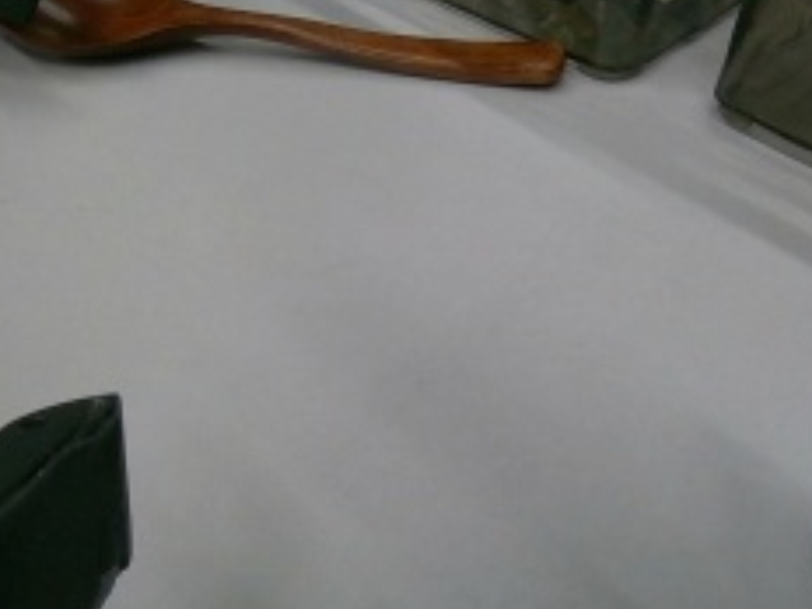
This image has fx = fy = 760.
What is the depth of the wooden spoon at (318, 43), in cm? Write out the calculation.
Physical size ≈ 15.6 cm
Edge pixels: (35, 8), (556, 73)
Size in the image = sqrt((556 - 35)^2 + (73 - 8)^2) = 525 px
Distance = focal length * physical size / size in the image = 760 * 15.6 / 525 = 22.6 cm
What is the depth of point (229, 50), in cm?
23.3
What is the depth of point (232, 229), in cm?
18.1
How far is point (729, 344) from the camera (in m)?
0.151
